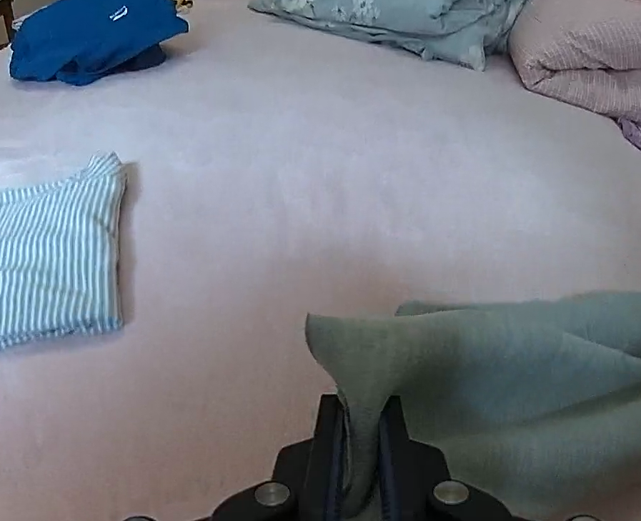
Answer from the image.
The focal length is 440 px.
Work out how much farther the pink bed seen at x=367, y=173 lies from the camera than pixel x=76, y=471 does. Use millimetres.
226 millimetres
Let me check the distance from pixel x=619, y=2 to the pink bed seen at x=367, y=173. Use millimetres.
716 millimetres
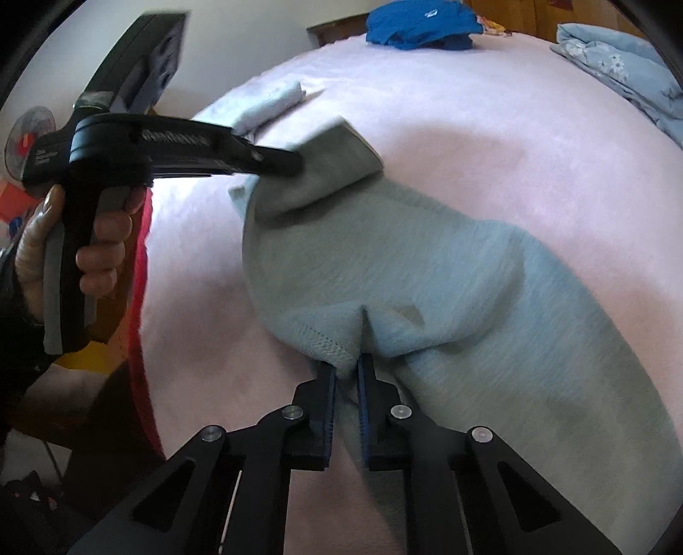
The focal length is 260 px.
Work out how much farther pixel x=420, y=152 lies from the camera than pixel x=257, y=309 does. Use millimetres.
43 millimetres
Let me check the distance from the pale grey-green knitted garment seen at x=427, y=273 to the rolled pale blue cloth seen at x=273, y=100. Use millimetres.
375 millimetres
